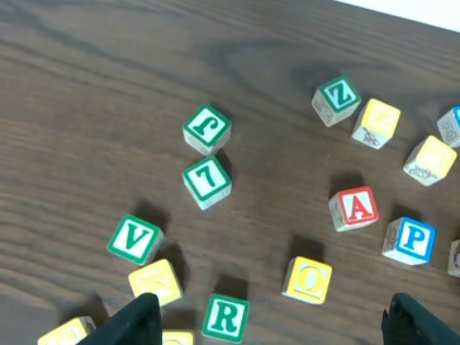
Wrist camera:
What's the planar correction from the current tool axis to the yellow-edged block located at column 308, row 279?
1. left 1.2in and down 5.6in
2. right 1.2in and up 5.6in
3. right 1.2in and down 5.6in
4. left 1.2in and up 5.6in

3.

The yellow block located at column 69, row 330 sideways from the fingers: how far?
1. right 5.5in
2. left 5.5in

2.

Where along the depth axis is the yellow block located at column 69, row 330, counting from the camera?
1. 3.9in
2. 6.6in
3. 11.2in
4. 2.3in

3.

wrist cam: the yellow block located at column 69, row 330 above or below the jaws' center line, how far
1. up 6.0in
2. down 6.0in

2.

